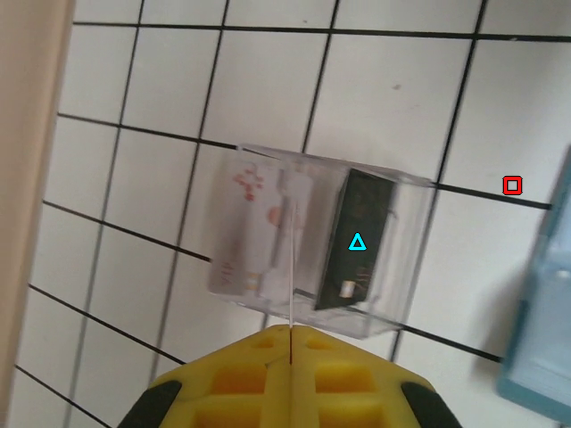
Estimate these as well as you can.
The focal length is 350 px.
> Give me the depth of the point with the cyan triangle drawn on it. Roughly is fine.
Estimated at 22 centimeters.
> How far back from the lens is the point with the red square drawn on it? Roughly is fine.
About 22 centimeters.
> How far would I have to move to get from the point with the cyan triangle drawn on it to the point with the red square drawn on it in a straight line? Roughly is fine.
roughly 10 centimeters
